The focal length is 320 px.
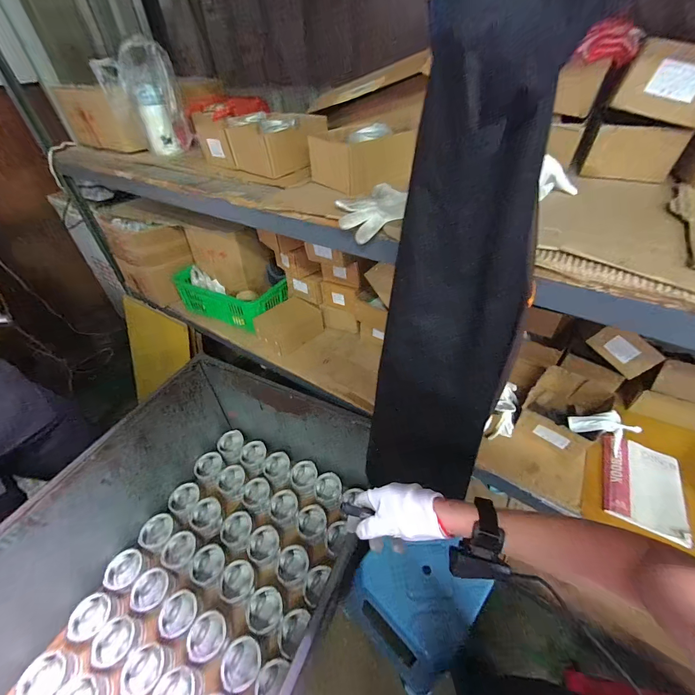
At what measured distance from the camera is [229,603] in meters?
0.909

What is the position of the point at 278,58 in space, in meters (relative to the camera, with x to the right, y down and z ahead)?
(-0.269, -1.130, 1.238)

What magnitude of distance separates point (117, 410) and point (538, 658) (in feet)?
7.638

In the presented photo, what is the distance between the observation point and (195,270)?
123.5 centimetres

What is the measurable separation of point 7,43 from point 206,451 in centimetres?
202.6

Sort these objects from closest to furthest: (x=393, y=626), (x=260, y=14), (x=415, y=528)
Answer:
(x=415, y=528) < (x=393, y=626) < (x=260, y=14)

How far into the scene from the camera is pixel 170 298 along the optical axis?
133.1cm

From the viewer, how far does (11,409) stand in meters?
0.697

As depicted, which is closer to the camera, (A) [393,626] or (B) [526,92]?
(B) [526,92]

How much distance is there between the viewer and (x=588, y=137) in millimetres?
629

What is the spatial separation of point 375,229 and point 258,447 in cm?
101.4

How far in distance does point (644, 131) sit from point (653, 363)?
1.753 feet

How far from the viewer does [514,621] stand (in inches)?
42.73

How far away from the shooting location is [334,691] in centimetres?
91.0

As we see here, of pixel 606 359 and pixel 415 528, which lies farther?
pixel 606 359

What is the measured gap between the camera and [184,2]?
127.2 centimetres

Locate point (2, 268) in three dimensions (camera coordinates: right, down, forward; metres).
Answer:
(-1.914, -0.438, 1.753)

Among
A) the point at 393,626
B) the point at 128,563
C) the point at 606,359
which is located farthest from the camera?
the point at 128,563

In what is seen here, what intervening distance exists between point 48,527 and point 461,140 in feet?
3.862

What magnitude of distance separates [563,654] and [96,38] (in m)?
3.313

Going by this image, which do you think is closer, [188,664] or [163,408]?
[188,664]

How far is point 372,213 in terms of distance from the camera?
54.6 centimetres

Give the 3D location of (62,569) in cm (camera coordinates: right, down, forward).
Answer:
(-76.6, 59.4, 84.9)
